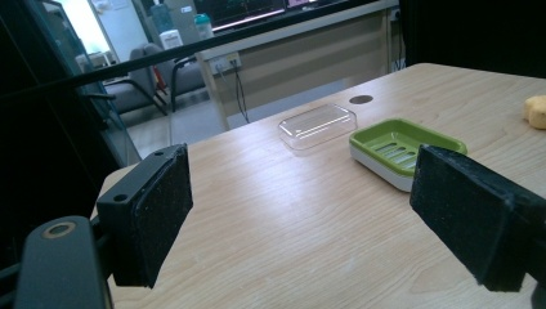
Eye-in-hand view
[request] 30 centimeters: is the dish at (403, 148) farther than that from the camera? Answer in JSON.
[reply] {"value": true}
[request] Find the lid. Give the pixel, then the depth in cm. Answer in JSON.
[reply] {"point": [316, 126], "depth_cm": 51.2}
